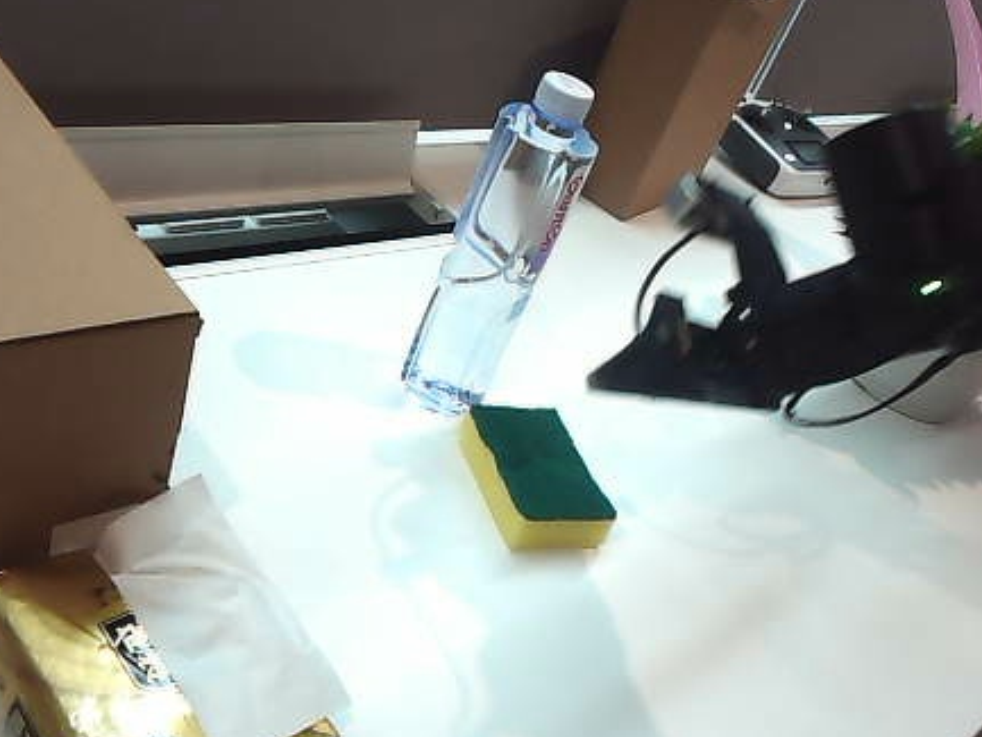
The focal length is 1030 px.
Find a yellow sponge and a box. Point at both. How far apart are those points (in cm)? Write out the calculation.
Yellow sponge: at (545, 500), depth ≈ 62.9 cm
Box: at (1, 336), depth ≈ 36.5 cm
Difference across the image ≈ 22.9 cm
Depth difference = 62.9 − 36.5 = 26.4 cm
Distance = √(difference across the image² + depth difference²) = √(22.9² + 26.4²) = 34.9 cm
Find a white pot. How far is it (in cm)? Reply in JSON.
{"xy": [953, 388], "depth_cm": 89.2}
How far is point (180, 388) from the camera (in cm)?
43.2
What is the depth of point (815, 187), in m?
1.252
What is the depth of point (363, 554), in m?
0.583
